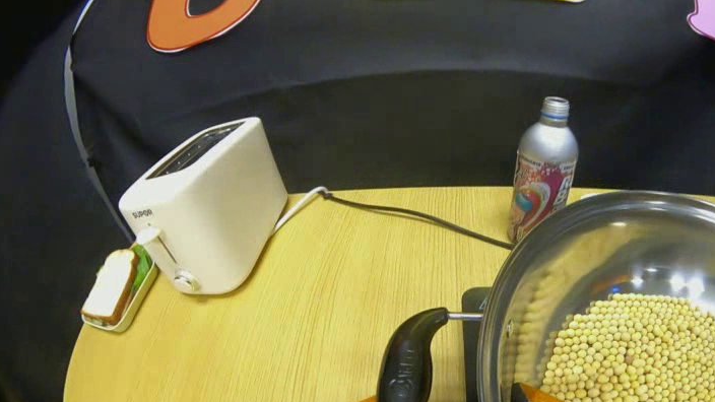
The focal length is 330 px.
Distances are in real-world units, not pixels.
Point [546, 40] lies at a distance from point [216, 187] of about 52.3 cm.
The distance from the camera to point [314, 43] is 49.1 cm.
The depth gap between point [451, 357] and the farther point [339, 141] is 35.3 cm.
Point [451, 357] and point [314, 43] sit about 54.3 cm from each other.
